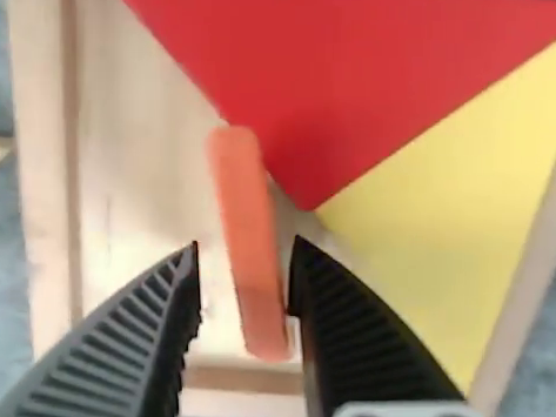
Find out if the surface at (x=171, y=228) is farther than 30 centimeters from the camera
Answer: No.
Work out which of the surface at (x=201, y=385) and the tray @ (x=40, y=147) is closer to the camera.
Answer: The tray @ (x=40, y=147).
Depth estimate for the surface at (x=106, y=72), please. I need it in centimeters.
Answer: 11.3 centimeters.
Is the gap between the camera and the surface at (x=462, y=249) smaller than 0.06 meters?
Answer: No.
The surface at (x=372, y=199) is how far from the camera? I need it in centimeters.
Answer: 12.5 centimeters.
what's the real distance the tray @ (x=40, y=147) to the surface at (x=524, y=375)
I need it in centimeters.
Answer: 14.4 centimeters.
